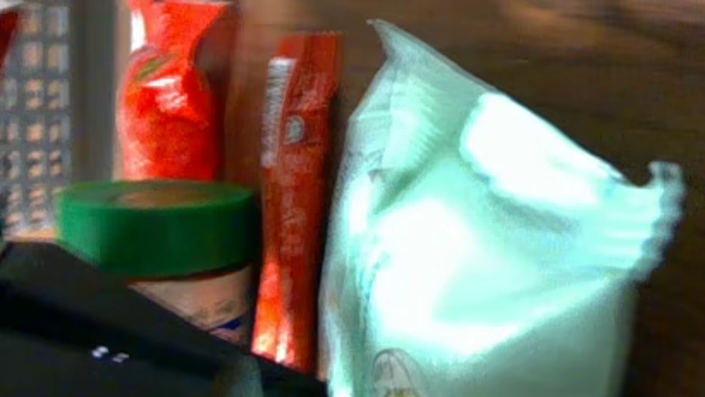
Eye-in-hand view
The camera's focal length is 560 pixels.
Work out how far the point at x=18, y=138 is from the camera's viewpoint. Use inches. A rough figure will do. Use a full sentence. Along the camera's viewing axis, the point at x=18, y=138 is 22 in out.
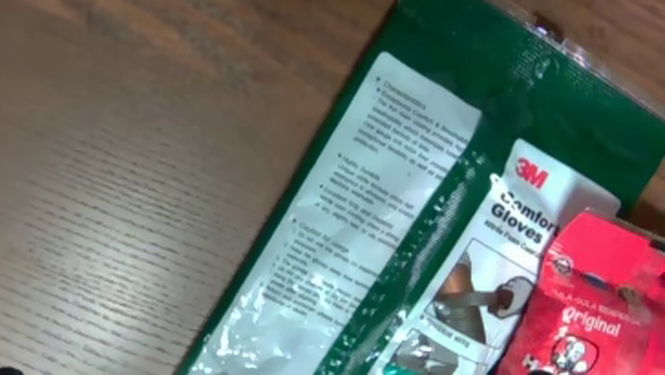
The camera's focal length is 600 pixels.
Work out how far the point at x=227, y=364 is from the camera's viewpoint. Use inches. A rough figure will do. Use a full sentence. Along the camera's viewing axis, the point at x=227, y=364 is 10 in out.
